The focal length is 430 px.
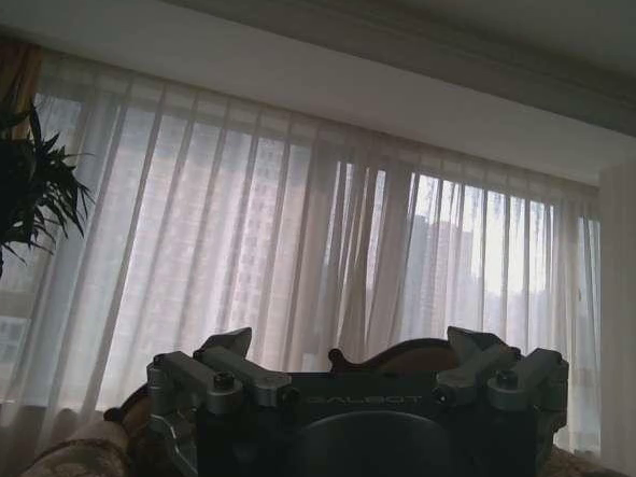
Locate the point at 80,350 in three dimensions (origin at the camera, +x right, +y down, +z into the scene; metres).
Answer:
(-1.218, 0.574, 2.191)

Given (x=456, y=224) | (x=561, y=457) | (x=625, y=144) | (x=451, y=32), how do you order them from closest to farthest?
(x=561, y=457)
(x=451, y=32)
(x=625, y=144)
(x=456, y=224)

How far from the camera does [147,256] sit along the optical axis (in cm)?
233.9

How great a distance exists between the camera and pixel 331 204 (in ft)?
8.647

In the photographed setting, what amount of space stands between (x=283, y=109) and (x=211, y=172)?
0.604m

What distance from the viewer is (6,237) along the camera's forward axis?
158.9cm

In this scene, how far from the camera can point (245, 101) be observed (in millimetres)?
2598

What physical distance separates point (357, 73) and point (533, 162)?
1.394 metres

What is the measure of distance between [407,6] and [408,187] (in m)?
1.210

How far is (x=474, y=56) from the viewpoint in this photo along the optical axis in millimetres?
1933

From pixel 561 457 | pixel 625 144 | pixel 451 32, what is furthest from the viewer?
pixel 625 144

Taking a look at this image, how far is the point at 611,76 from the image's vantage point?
2049mm

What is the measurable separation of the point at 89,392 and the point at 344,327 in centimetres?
138.5

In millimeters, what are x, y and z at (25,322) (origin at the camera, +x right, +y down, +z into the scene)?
(-1482, 426, 2170)

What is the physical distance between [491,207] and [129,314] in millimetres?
2384

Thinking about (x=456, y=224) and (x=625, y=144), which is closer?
(x=625, y=144)

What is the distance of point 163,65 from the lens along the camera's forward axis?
2.210 m

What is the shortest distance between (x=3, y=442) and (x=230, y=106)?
2.100 meters

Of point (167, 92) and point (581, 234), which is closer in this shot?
point (167, 92)

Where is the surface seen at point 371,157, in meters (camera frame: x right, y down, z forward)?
(0.352, -0.527, 2.757)

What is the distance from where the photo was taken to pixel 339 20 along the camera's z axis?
1.818 meters

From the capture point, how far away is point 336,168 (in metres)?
2.680

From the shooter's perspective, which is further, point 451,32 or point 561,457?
point 451,32
